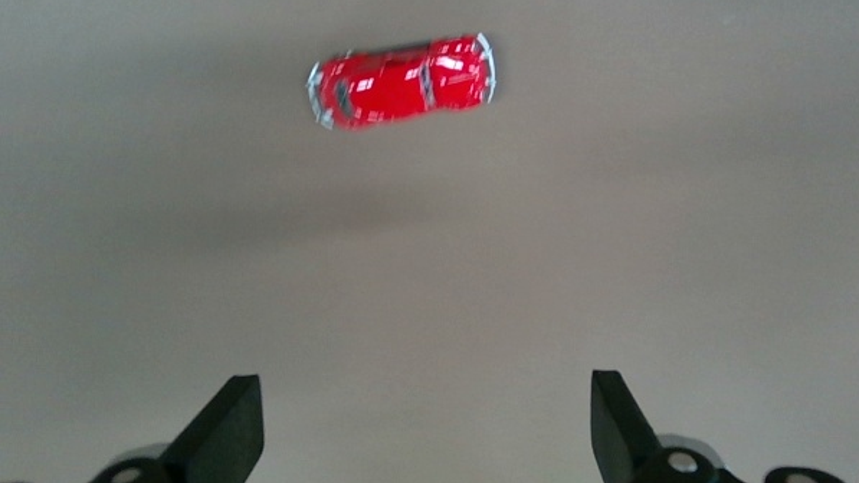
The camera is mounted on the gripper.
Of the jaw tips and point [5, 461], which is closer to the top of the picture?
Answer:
the jaw tips
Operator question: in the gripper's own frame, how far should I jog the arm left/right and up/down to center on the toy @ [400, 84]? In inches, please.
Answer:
1.2 inches left, 4.0 inches up
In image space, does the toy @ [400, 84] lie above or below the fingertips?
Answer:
above
